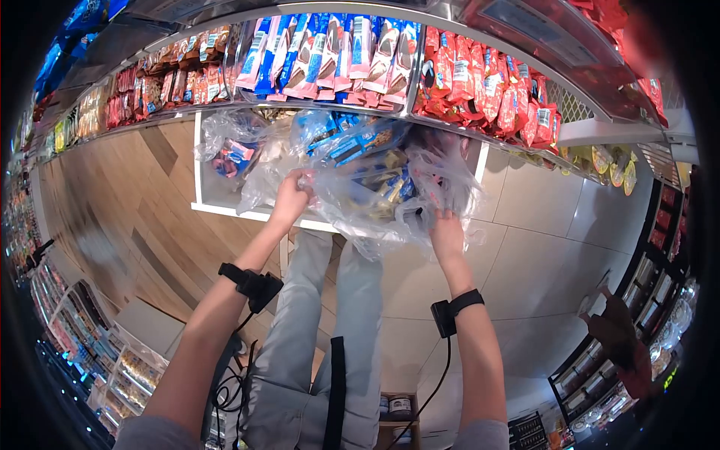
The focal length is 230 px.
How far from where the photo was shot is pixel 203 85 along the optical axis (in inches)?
11.41

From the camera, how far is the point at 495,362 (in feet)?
0.782

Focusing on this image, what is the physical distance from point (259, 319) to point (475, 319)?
1416 mm

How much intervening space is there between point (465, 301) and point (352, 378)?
0.927ft

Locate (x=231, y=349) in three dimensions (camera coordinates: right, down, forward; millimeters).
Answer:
(-814, 817, 1214)

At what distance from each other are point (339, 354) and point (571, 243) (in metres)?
1.562

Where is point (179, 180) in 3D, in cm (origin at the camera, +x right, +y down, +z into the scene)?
(-89.8, -23.7, 91.9)

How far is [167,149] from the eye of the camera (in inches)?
34.22

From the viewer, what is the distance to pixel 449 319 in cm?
35.2

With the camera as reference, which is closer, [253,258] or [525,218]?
[253,258]

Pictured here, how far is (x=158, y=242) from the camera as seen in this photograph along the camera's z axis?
110.9 cm

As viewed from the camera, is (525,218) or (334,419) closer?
(334,419)

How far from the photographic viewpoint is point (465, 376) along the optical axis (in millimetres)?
261

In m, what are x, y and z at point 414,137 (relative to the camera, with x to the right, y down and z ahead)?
(0.164, -0.240, 0.578)

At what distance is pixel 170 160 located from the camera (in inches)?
35.00

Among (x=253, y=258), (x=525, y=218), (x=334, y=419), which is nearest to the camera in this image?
(x=253, y=258)

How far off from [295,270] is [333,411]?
394mm

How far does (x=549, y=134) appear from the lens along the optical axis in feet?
0.749

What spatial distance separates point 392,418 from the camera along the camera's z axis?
1.444 m

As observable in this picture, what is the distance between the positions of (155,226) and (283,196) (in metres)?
1.344

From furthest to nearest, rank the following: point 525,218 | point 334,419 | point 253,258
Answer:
point 525,218, point 334,419, point 253,258

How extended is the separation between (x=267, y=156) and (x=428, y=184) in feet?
1.430
